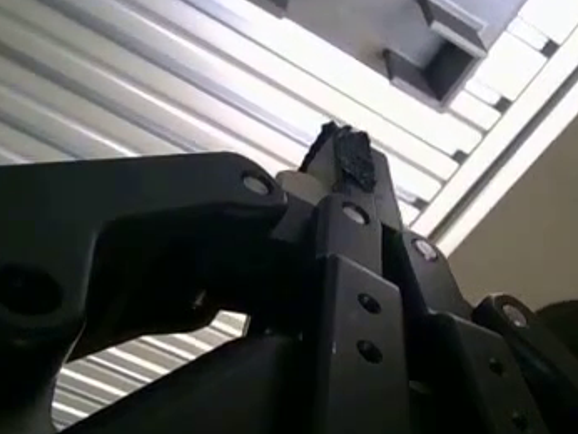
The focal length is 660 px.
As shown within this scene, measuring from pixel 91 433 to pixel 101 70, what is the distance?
330mm

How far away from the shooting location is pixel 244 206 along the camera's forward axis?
4.03 inches

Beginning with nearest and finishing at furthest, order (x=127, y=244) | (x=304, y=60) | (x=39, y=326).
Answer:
(x=39, y=326) → (x=127, y=244) → (x=304, y=60)

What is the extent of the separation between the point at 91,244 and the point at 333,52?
0.29 m

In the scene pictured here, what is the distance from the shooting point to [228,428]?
2.83 inches

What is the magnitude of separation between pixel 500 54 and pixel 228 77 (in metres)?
0.15

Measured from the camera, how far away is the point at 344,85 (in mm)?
366

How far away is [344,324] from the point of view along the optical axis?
8.4cm

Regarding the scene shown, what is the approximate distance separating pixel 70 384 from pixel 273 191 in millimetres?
438

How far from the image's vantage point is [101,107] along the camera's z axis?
38.0 centimetres

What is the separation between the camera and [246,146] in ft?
1.28

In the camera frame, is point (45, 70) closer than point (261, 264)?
No

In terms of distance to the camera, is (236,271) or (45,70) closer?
(236,271)

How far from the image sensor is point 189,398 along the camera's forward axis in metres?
0.07

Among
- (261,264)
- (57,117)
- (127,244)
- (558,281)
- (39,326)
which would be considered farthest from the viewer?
(558,281)

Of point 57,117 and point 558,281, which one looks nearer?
point 57,117

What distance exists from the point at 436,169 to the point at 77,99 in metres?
0.21

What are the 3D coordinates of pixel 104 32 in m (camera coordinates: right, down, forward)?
(-0.098, -0.099, 0.355)

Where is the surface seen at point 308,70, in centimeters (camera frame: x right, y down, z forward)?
(1.1, -8.1, 36.2)

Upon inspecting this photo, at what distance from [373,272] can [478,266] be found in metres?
1.38

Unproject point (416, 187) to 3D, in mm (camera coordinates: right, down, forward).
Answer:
(79, -18, 402)

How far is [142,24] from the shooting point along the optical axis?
0.35 metres

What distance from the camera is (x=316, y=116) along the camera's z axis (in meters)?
0.38
